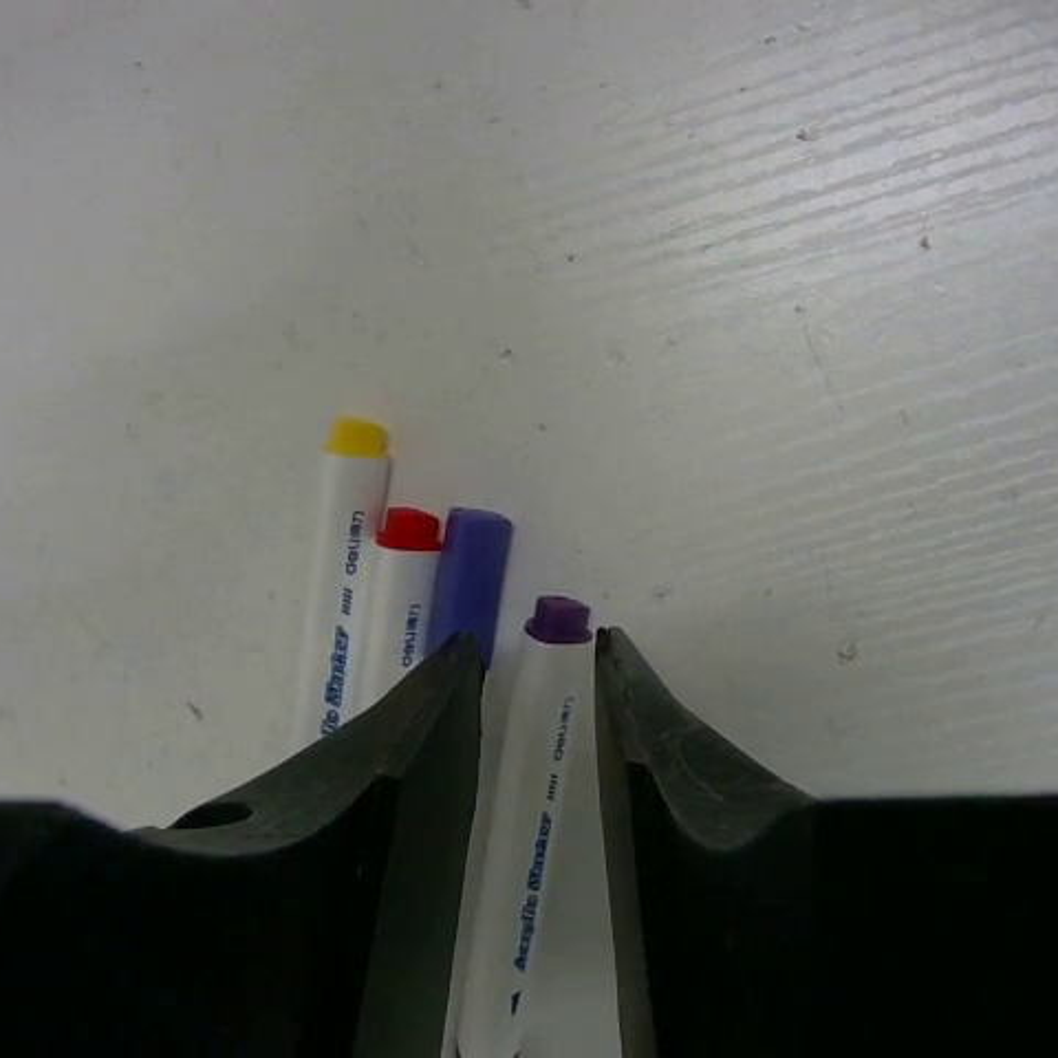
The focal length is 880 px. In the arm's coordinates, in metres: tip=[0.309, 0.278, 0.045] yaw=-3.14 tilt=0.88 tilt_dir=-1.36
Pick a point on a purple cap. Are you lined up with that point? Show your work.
Purple cap: at (479, 534)
Spot straight below the gripper: (561, 635)
Offset right in the image ≈ -0.014 m
Offset up in the image ≈ 0.019 m
Image right, in the arm's axes = (cos(yaw), sin(yaw)) = (cos(-3.14), sin(-3.14)) = (-1.000, -0.002)
Image up, in the arm's axes = (-sin(yaw), cos(yaw)) = (0.002, -1.000)
Move = offset right × image right + offset up × image up = -0.014 × (-1.000, -0.002) + 0.019 × (0.002, -1.000) = (0.014, -0.019) m
Goal = tip + move = (0.309, 0.278) + (0.014, -0.019) = (0.323, 0.259) m
Distance to move = √(0.014² + (-0.019)²) = 0.024 m
Lined up (within 0.02 m)? 0.024 ≥ 0.02, so no
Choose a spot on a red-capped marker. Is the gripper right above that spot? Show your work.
Red-capped marker: at (404, 552)
Spot straight below the gripper: (561, 635)
Offset right in the image ≈ -0.029 m
Offset up in the image ≈ 0.016 m
Image right, in the arm's axes = (cos(yaw), sin(yaw)) = (cos(-3.14), sin(-3.14)) = (-1.000, -0.002)
Image up, in the arm's axes = (-sin(yaw), cos(yaw)) = (0.002, -1.000)
Move = offset right × image right + offset up × image up = -0.029 × (-1.000, -0.002) + 0.016 × (0.002, -1.000) = (0.029, -0.016) m
Goal = tip + move = (0.309, 0.278) + (0.029, -0.016) = (0.338, 0.262) m
Distance to move = √(0.029² + (-0.016)²) = 0.033 m
Lined up (within 0.02 m)? 0.033 ≥ 0.02, so no
